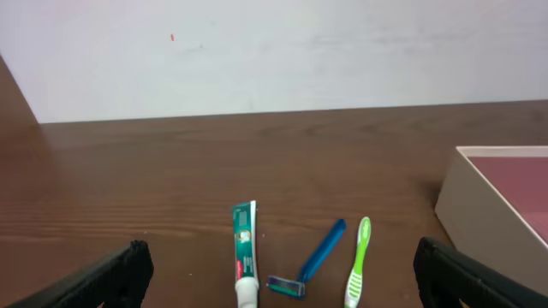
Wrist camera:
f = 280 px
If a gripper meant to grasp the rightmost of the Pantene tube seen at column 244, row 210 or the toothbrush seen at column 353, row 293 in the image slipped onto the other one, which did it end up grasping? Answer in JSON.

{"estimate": "the Pantene tube"}

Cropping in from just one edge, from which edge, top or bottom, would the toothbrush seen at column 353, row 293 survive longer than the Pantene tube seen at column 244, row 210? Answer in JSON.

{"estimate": "top"}

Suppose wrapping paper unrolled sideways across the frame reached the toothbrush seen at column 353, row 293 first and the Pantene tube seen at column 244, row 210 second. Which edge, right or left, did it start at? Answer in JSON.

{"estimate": "right"}

